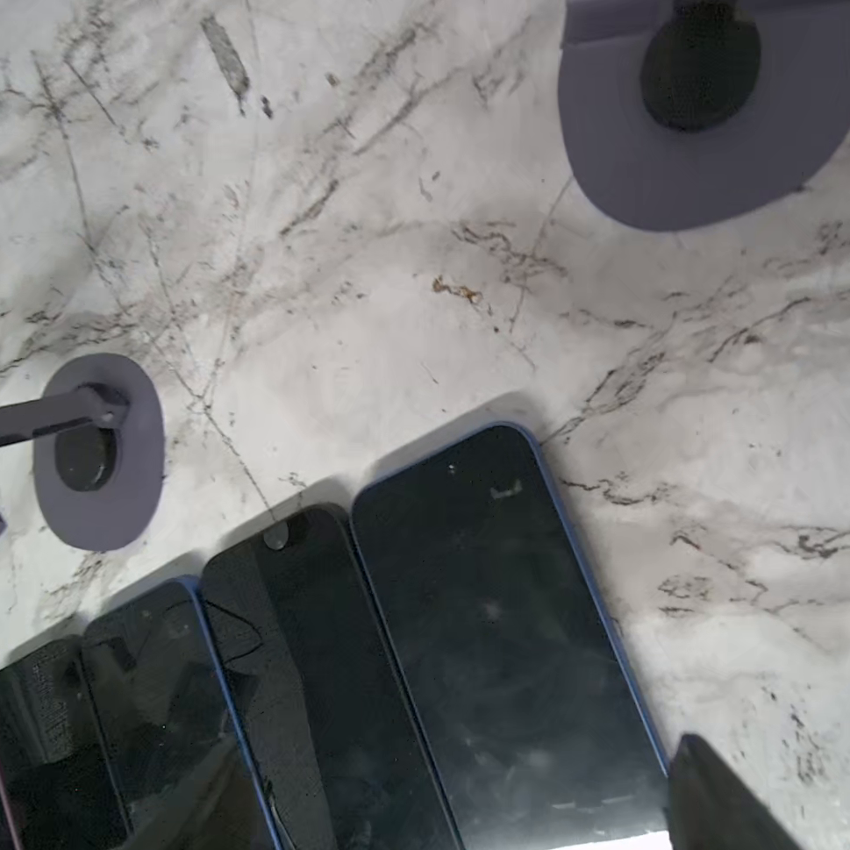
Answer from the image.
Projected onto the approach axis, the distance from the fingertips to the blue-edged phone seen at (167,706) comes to 4 inches.
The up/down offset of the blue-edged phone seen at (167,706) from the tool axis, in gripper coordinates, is 4 inches down.
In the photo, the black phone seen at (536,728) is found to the right of the gripper.
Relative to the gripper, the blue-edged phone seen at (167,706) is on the left.
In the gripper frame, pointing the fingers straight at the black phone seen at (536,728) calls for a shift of 1 inch right and 3 inches down.
